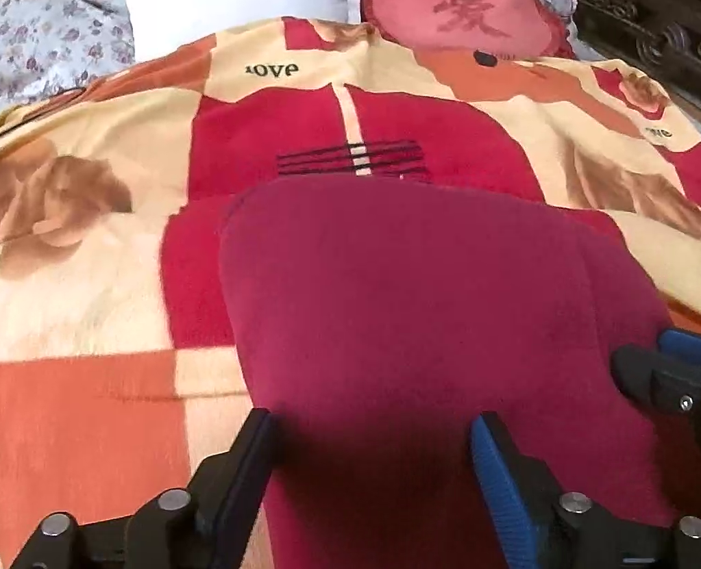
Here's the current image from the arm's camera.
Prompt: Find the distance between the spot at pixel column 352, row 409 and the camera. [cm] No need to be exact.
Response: 12 cm

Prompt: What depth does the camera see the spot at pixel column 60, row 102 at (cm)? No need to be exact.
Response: 35 cm

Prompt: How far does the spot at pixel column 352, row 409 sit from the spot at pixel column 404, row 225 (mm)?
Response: 66 mm

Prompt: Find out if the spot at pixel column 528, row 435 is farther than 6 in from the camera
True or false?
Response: false

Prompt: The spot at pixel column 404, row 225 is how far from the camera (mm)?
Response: 145 mm

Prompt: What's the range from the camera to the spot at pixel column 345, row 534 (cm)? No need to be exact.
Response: 10 cm

